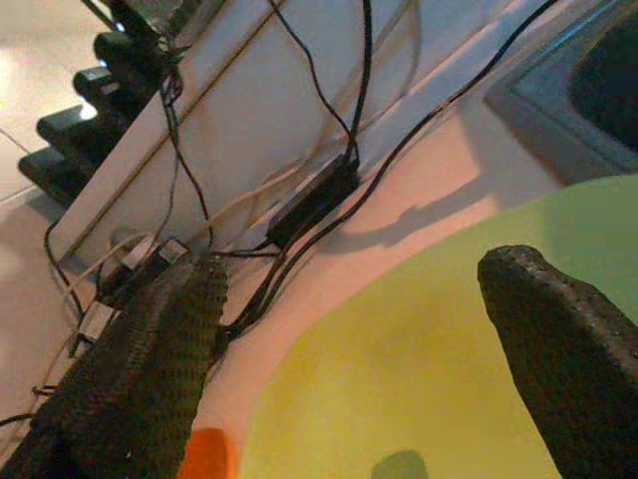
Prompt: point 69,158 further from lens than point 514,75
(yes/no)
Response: Yes.

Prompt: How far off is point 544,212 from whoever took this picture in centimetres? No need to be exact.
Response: About 19 cm.

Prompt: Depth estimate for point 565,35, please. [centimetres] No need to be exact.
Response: About 34 cm.

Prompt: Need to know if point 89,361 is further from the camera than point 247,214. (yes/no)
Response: No.

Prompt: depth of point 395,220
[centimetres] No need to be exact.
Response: About 34 cm.

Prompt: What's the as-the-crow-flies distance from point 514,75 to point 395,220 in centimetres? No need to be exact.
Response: About 17 cm.

